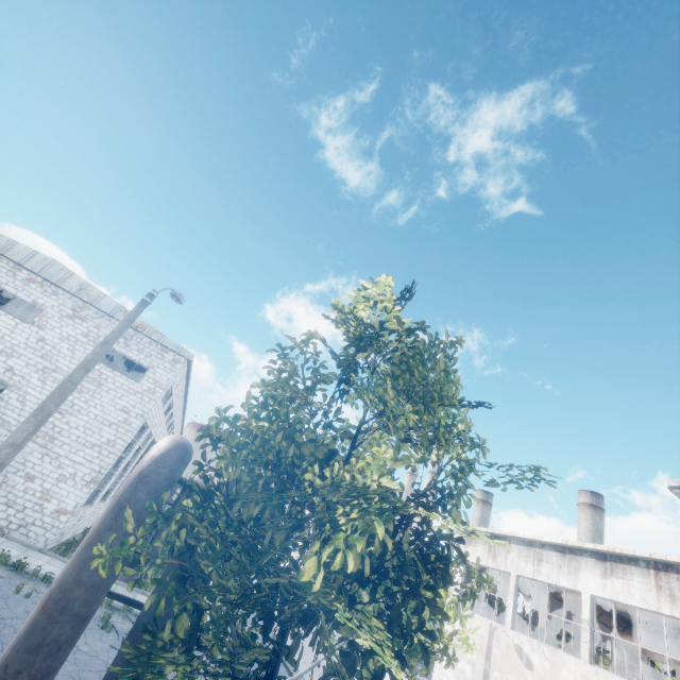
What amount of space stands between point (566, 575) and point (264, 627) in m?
21.0

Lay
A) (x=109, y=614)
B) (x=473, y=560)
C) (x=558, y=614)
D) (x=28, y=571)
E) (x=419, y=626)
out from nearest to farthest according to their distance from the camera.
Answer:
1. (x=419, y=626)
2. (x=109, y=614)
3. (x=28, y=571)
4. (x=473, y=560)
5. (x=558, y=614)

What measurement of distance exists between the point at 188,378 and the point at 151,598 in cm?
2425

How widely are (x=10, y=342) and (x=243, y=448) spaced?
22.6 meters

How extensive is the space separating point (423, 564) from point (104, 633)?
1397cm

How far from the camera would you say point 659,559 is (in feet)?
46.8

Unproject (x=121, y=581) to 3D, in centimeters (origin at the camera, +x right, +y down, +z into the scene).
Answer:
(-1036, 1146, 1612)

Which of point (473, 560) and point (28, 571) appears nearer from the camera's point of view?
point (28, 571)

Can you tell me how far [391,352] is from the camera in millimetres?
5000

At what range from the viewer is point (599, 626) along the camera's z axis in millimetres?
26250

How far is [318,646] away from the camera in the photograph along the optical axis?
4.65 metres

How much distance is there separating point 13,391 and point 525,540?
29.2 meters

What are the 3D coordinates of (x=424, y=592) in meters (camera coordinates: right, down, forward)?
(0.80, 2.38, 3.21)

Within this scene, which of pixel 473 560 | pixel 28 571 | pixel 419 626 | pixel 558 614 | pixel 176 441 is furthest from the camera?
pixel 558 614

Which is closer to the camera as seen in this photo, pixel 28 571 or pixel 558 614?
pixel 28 571

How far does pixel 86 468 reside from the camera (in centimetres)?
1745

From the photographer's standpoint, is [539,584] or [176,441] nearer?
[176,441]

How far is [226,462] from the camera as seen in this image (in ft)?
8.59

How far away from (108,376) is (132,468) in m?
11.1

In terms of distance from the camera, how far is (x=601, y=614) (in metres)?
26.6

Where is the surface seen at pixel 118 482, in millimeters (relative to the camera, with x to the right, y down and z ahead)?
(-15984, 10311, 24531)

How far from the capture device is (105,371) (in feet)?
63.3

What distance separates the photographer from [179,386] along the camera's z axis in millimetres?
24312
